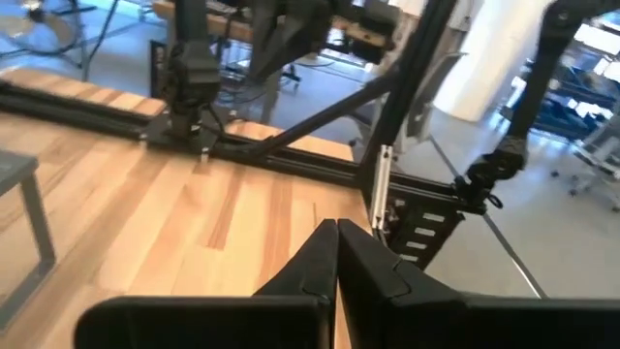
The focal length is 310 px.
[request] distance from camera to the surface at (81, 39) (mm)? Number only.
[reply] 2597
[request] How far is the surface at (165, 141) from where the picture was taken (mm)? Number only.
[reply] 553
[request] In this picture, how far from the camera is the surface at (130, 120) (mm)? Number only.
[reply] 589
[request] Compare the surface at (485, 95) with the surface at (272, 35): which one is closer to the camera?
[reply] surface at (272, 35)
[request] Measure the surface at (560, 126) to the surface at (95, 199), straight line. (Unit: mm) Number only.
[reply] 4953
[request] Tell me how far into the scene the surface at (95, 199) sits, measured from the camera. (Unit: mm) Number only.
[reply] 427
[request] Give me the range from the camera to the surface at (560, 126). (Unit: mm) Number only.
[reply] 3925
